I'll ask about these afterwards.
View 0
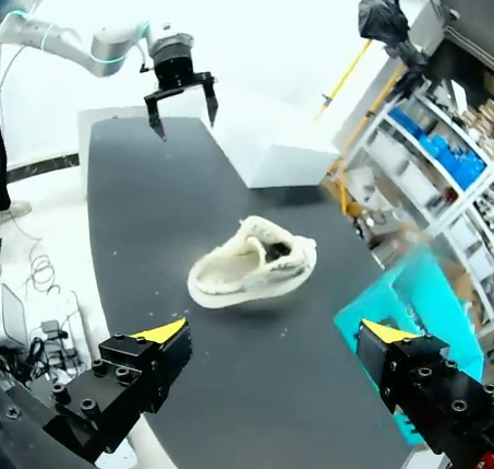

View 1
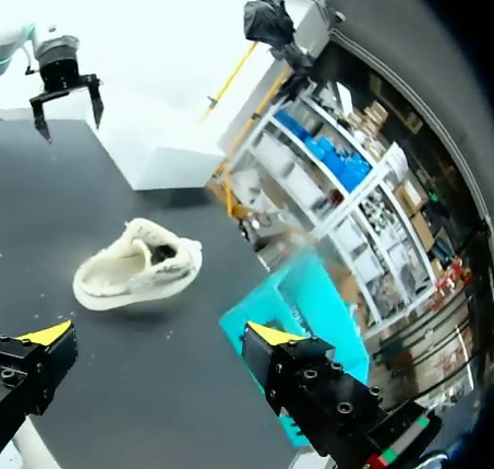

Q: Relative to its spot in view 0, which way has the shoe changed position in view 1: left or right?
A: Left.
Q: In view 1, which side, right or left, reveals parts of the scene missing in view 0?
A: Right.
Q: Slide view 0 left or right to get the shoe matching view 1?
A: Left.
